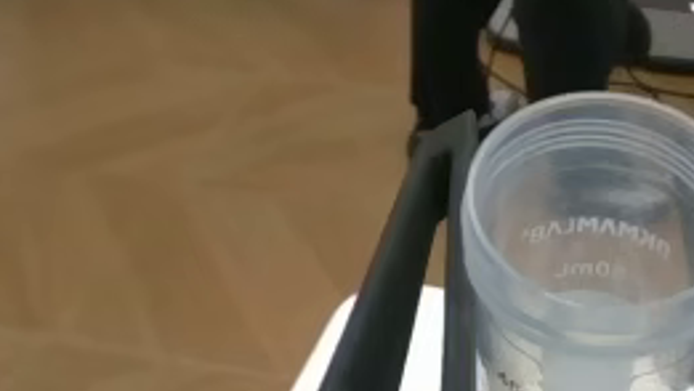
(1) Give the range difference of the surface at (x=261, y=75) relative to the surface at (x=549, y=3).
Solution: Just about 0.83 m.
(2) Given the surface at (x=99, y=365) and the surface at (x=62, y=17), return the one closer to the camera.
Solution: The surface at (x=99, y=365) is nearer the lens.
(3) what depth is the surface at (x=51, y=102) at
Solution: 1.99 m or so.
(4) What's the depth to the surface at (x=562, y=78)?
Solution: I'd estimate 1.23 m.
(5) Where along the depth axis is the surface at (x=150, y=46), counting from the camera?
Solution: Roughly 2.15 m from the viewpoint.
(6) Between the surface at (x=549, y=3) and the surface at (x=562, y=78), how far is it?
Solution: Approximately 0.12 m.
